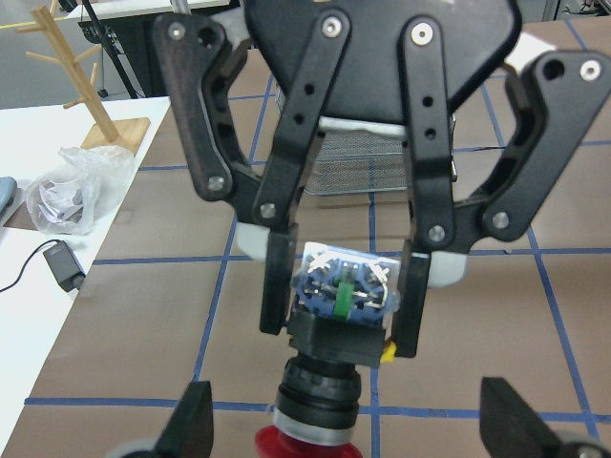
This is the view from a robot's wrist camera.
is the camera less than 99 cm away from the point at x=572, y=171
yes

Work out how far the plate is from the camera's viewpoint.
no plate visible

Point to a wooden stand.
x=81, y=77

